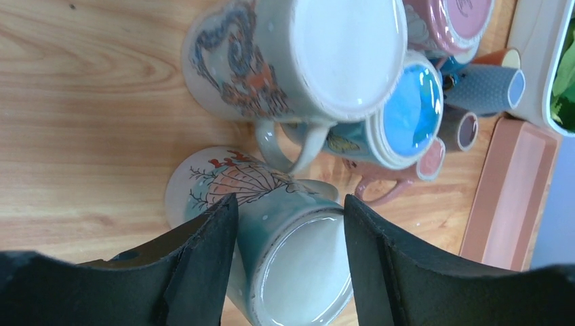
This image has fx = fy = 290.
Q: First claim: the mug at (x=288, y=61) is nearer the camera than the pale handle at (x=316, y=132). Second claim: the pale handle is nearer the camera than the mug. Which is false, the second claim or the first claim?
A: the second claim
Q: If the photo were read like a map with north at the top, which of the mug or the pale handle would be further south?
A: the pale handle
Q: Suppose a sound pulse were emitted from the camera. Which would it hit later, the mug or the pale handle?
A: the pale handle
